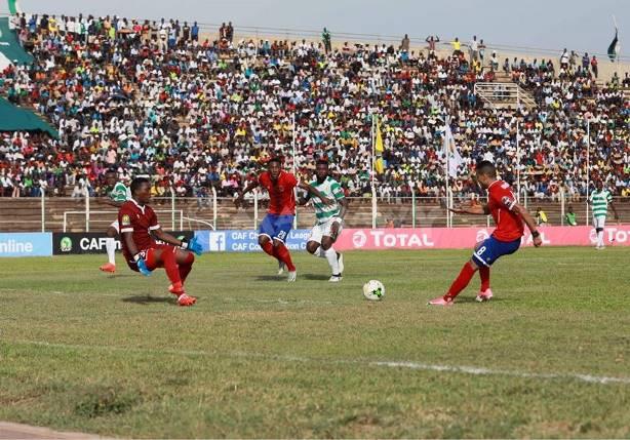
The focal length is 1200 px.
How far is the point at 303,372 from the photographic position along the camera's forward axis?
9656 millimetres

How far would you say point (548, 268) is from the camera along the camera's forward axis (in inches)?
1107

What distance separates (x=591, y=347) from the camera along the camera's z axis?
10.8 meters

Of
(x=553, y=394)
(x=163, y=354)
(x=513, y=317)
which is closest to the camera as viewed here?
(x=553, y=394)

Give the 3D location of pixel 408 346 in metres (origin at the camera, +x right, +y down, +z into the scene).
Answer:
(0.88, 1.18, 11.23)

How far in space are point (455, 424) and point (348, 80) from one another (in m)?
58.0

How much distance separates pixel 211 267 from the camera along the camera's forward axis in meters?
31.7

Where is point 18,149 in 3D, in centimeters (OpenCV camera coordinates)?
(-1229, -294, 4997)

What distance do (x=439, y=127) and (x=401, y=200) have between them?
518 inches

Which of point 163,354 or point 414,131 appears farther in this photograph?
point 414,131

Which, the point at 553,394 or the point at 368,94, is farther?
the point at 368,94

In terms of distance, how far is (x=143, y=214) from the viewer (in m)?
16.7

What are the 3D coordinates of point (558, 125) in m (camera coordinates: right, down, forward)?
(13.45, -5.21, 66.44)

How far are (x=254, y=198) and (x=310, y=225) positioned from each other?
118 inches

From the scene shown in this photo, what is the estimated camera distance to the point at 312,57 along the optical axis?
66.2 meters

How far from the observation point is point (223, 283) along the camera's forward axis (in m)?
22.9

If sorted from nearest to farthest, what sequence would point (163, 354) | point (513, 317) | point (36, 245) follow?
point (163, 354) < point (513, 317) < point (36, 245)

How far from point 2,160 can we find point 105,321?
3650 centimetres

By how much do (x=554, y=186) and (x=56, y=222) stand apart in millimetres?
24834

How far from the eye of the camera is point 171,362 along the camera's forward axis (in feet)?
34.3

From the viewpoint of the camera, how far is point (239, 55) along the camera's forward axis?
211ft

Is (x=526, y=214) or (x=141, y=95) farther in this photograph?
(x=141, y=95)

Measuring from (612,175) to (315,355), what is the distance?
52619 mm
